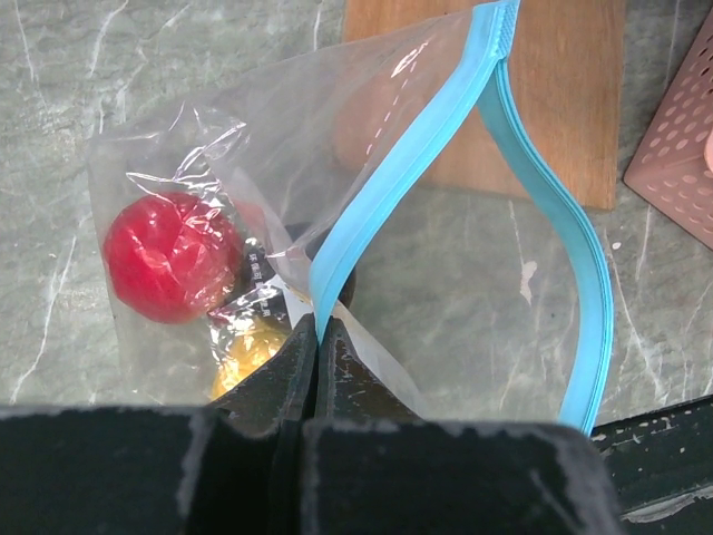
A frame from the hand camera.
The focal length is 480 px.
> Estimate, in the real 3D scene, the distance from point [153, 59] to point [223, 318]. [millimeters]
around 180 millimetres
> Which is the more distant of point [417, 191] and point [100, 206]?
point [417, 191]
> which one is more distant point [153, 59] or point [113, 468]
point [153, 59]
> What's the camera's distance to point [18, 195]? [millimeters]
around 292 millimetres
